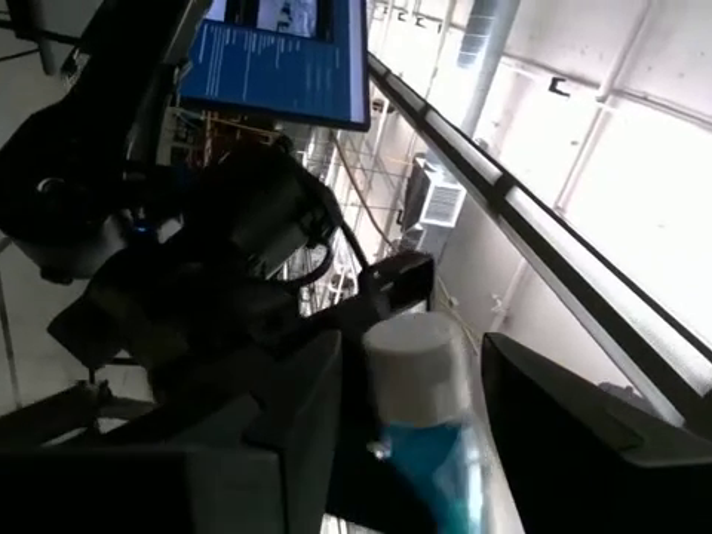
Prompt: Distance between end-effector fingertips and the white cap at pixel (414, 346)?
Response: It measures 0.4 cm.

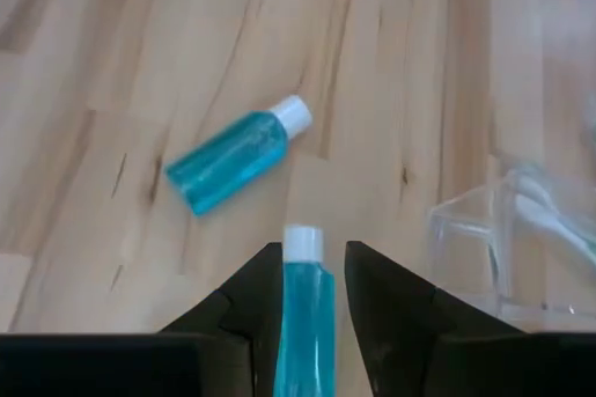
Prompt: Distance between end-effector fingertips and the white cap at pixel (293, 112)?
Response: It measures 13.1 cm.

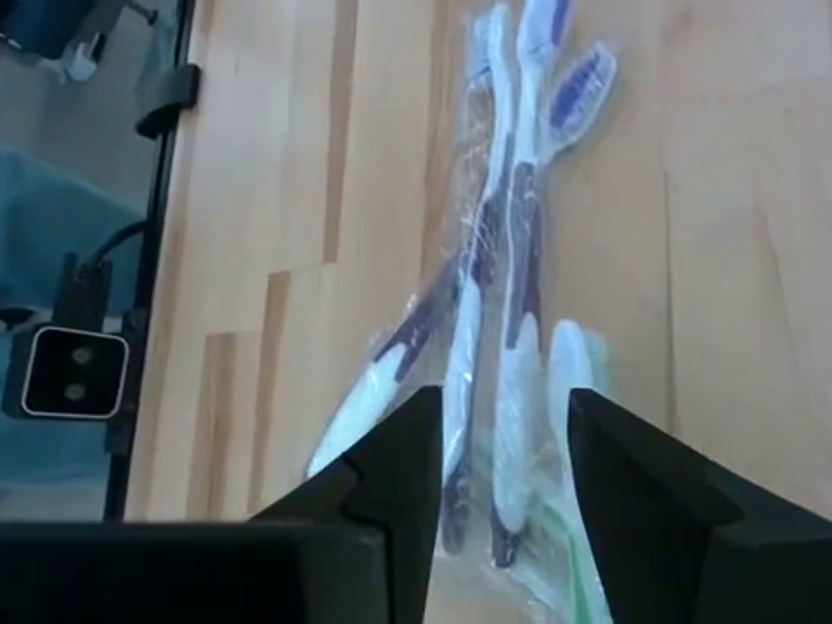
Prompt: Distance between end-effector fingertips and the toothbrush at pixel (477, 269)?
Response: It measures 7.4 cm.

